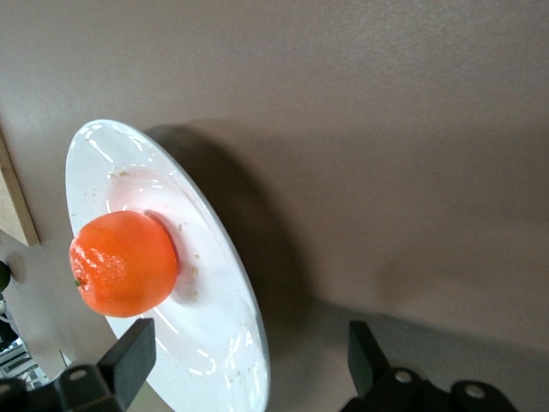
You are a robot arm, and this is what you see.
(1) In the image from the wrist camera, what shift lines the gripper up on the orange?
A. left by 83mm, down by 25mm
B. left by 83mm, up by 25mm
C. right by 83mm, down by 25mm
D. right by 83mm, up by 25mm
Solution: B.
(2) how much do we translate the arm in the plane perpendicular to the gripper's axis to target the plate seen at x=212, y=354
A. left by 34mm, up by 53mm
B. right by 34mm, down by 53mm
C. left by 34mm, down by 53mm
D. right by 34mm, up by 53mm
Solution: C.
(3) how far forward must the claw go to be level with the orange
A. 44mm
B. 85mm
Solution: A.
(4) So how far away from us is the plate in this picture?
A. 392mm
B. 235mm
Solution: B.
